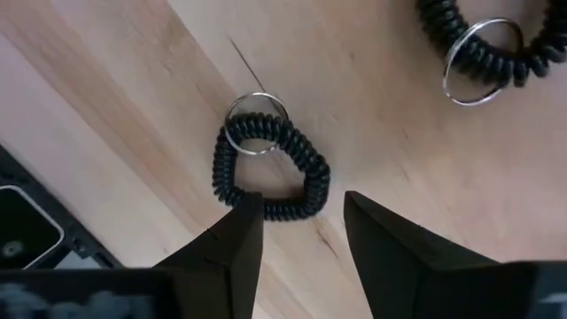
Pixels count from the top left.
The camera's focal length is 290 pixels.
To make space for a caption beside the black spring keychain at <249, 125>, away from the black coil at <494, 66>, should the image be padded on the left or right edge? left
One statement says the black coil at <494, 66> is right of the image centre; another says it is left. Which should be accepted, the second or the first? the first
